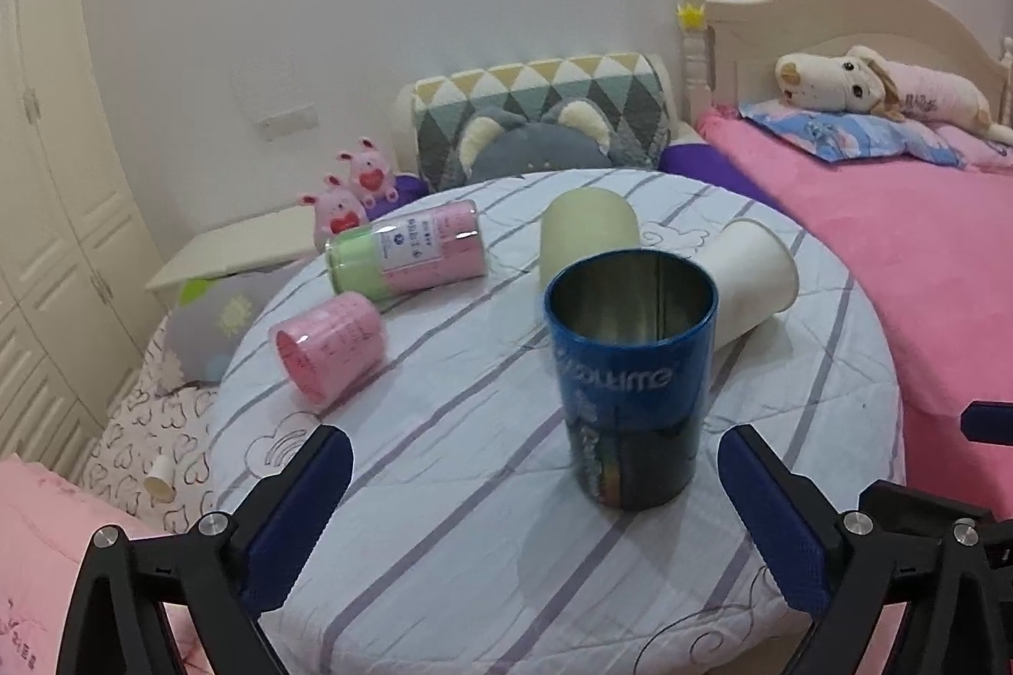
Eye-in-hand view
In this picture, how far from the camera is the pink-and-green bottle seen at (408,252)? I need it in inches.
13.6 in.
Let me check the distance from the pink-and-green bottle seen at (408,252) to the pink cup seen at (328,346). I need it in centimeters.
11.5 cm.
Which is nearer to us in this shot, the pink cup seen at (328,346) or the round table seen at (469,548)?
The round table.
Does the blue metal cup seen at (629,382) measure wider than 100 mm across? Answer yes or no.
No.
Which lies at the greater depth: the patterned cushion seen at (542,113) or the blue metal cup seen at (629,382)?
The patterned cushion.
